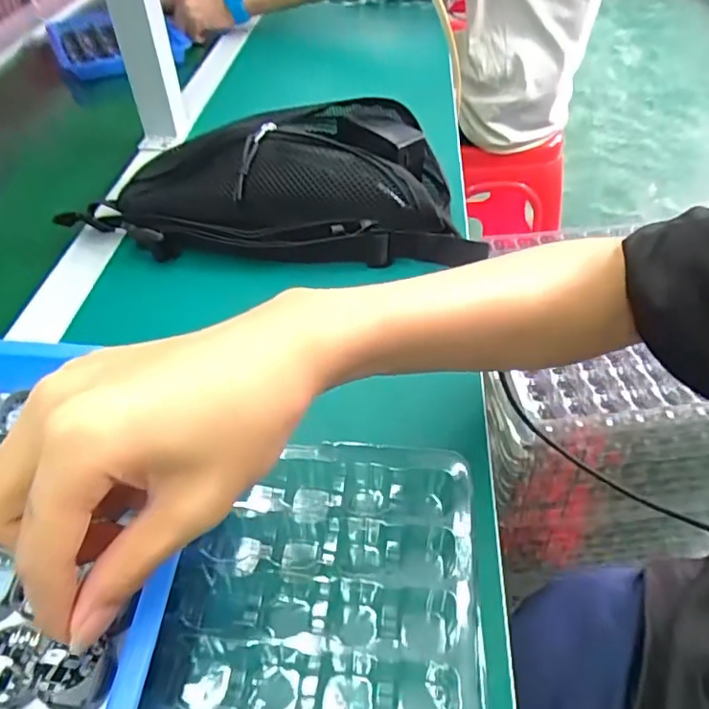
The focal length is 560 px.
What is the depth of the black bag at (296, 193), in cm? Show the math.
Edge pixels: (53, 218), (450, 218)
Real size ≈ 33.6 cm
Size in pixels = 450 − 53 = 397 px
Distance from the camera = focal length × real size / size in pixels = 560 × 33.6 / 397 = 47.4 cm
